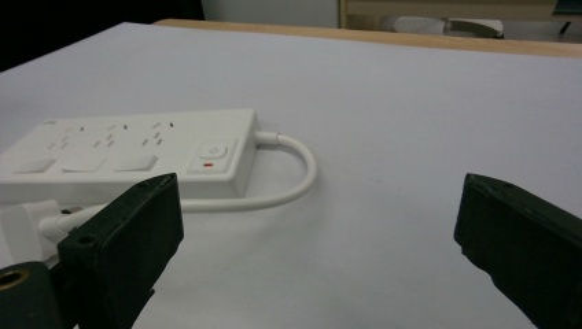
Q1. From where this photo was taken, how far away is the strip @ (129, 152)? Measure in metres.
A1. 0.228

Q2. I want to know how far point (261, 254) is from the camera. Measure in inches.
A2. 7.0

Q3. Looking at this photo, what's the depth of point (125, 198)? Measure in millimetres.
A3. 76

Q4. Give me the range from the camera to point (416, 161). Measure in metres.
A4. 0.218

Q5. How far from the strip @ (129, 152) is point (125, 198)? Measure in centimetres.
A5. 17.3

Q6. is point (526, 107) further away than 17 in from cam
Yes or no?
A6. No.

